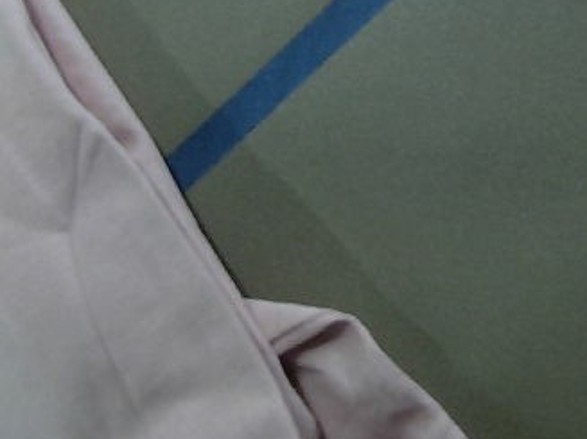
The z-distance from the camera to the surface at x=535, y=364 is 6 in.
The z-distance from the camera to the surface at x=209, y=58 is 8 in.
The z-distance from the camera to the surface at x=345, y=291 is 7 in.
The z-distance from the camera to the surface at x=575, y=140 is 6 in.
The z-distance from the camera to the surface at x=575, y=359 is 6 in.
The z-distance from the camera to the surface at x=56, y=391 is 8 in.
In this image, the depth of the surface at x=262, y=192 is roughly 7 in.
The 3D distance between the surface at x=209, y=58 and the surface at x=575, y=359 comes to 4 in.
